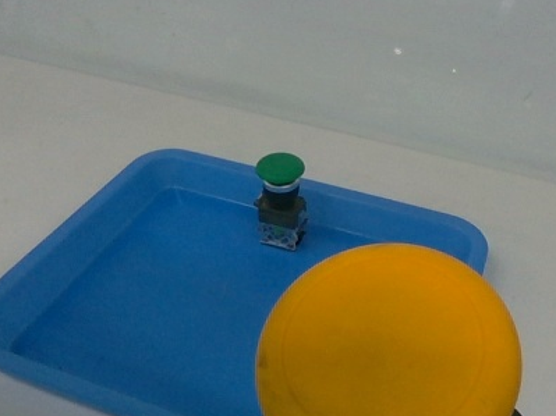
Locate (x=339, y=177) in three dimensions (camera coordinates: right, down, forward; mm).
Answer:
(60, -29, 551)

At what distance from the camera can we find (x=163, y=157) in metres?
0.526

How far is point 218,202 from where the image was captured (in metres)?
0.517

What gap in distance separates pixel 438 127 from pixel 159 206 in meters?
0.301

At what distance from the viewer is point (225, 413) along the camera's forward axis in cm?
34.1

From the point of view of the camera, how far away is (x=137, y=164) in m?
0.519

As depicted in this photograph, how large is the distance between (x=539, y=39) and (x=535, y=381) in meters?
0.339

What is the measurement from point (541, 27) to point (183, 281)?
40.6 centimetres

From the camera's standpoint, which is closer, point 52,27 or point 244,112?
point 244,112

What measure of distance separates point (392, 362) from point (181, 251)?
41.1cm

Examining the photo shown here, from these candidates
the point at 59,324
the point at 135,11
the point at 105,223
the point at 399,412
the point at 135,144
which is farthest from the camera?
the point at 135,11

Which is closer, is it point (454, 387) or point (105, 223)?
point (454, 387)

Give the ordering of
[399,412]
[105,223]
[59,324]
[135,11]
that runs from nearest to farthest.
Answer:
[399,412] → [59,324] → [105,223] → [135,11]

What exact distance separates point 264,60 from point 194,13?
9.9 centimetres

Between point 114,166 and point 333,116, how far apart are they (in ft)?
0.795

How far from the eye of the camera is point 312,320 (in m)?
0.074

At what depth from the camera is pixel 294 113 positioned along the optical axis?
0.664 metres

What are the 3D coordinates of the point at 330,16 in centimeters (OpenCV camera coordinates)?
(5.7, -20.2, 61.0)

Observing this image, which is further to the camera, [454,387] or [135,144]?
[135,144]

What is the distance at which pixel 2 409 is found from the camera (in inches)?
13.86

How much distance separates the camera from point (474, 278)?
76 mm

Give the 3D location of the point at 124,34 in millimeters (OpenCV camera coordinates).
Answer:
(-186, -211, 730)

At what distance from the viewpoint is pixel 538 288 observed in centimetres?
42.1
